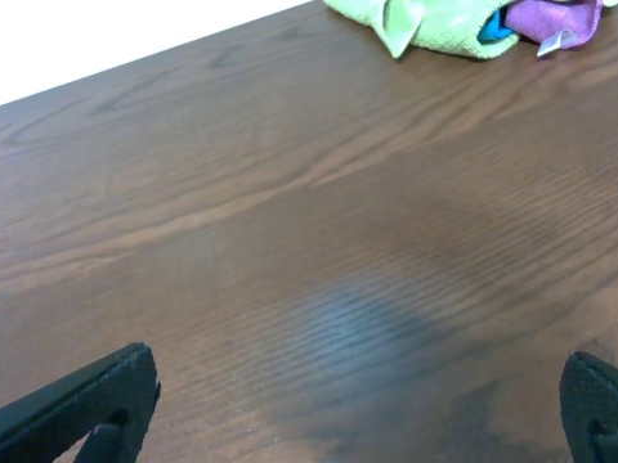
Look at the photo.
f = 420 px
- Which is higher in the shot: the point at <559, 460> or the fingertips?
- The fingertips are higher in the shot.
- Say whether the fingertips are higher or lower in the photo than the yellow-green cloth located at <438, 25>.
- The fingertips are lower in the photo.
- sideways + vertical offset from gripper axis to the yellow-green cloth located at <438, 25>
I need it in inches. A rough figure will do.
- It's 3 inches right and 3 inches up in the gripper's frame.
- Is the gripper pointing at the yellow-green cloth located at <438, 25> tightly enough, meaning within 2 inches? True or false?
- false
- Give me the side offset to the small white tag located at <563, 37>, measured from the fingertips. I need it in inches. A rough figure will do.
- Looks like 7 inches right.
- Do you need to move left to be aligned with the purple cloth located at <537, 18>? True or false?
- false
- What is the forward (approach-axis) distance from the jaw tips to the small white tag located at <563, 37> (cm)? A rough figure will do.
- About 32 centimeters along the axis.
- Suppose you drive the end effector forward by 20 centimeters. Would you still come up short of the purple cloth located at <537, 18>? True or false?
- true
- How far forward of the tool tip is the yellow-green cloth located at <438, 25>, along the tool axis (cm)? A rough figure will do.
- 35 centimeters from the fingertips.
